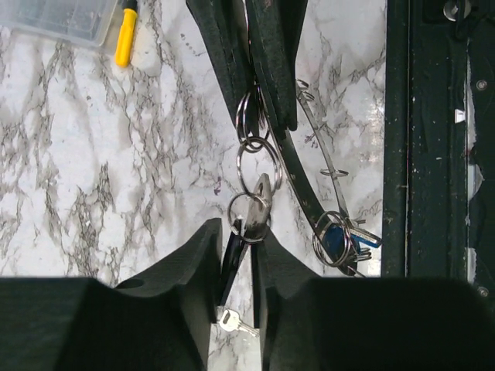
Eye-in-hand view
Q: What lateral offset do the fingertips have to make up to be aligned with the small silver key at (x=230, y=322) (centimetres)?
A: 1.8 left
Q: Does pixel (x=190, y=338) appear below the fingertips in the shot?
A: yes
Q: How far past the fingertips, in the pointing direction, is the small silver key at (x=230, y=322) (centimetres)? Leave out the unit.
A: 3.6
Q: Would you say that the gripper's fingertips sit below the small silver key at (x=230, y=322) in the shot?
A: no
